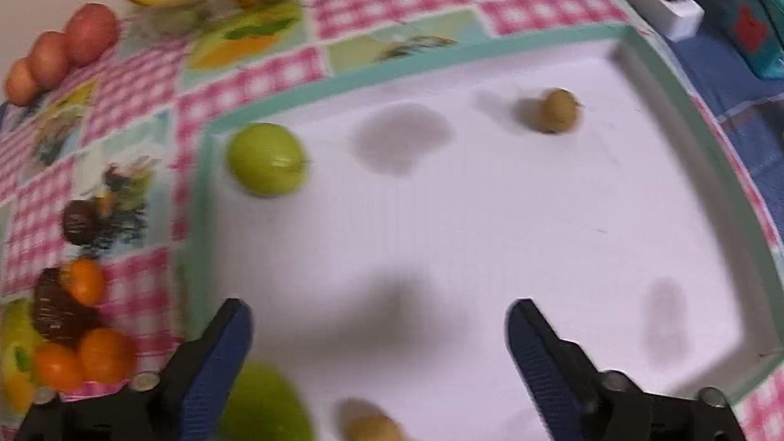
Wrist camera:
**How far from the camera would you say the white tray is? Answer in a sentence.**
The white tray has a depth from the camera of 18.3 centimetres.

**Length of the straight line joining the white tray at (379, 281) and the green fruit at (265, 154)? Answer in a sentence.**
A straight line from the white tray at (379, 281) to the green fruit at (265, 154) would be 8.5 centimetres long.

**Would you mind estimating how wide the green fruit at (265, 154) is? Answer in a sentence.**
To grasp the green fruit at (265, 154), the gripper must open about 3.9 centimetres.

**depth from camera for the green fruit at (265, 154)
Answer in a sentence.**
The camera is separated from the green fruit at (265, 154) by 18.8 centimetres.

